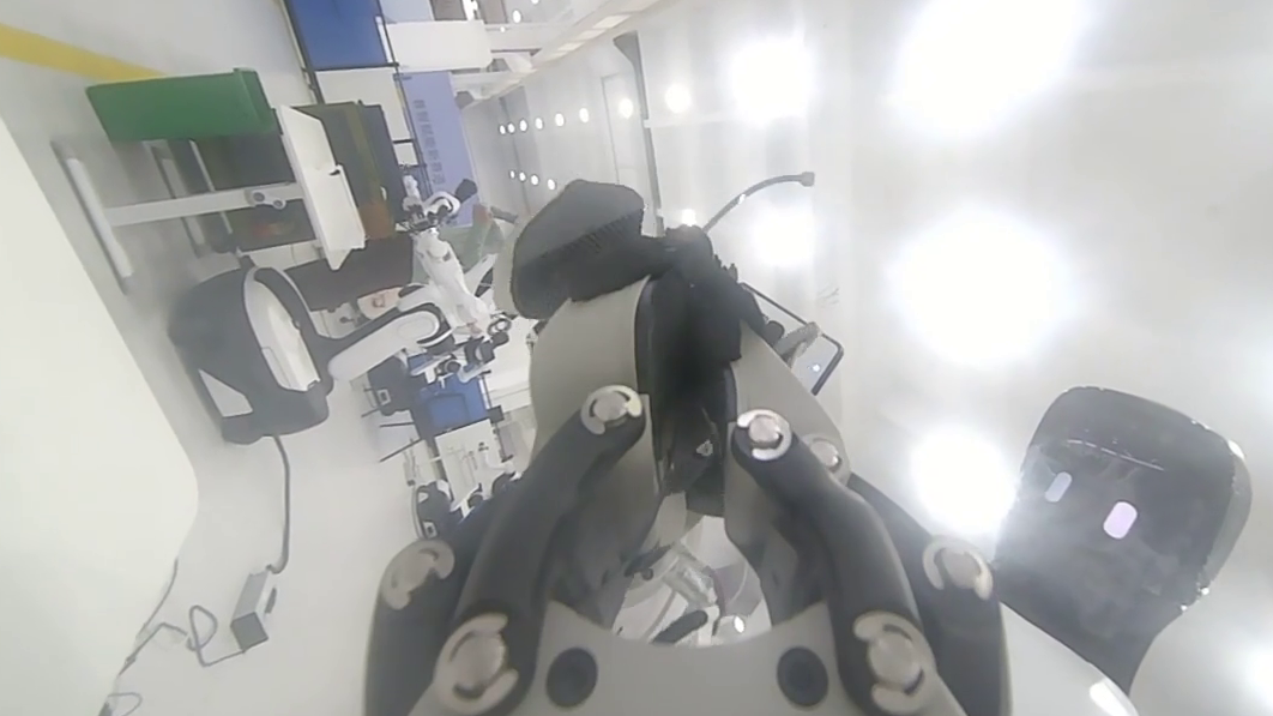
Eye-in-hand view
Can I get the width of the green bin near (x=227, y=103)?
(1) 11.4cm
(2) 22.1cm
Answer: (2)
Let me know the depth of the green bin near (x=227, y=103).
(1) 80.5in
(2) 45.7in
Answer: (1)
